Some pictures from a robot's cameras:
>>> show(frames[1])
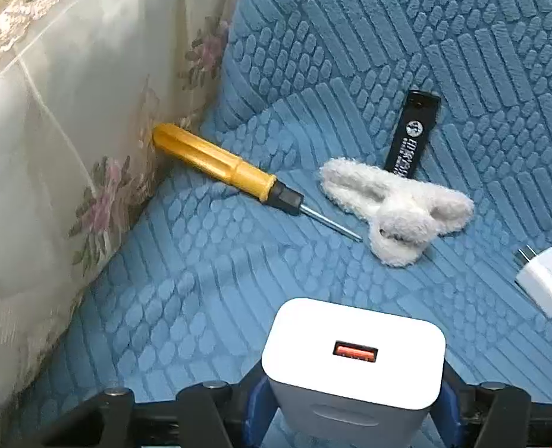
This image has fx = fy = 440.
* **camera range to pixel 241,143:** 33.5 cm
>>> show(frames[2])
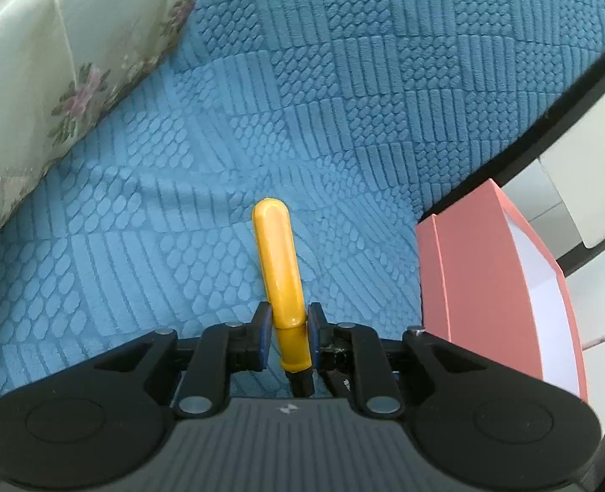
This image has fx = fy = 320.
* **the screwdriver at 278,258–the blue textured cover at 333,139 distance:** 21.8 cm
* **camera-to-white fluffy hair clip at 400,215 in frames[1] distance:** 27.4 cm
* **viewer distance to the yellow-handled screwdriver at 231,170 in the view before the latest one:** 29.8 cm
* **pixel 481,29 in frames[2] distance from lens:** 21.6 cm
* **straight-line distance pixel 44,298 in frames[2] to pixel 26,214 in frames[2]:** 5.5 cm
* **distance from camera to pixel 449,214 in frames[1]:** 30.0 cm
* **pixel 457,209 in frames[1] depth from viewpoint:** 29.7 cm
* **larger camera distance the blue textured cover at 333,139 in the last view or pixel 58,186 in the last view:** the blue textured cover at 333,139 in the last view
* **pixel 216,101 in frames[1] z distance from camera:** 33.7 cm
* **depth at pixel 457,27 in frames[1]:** 26.1 cm
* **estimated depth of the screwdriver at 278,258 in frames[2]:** 15.3 cm
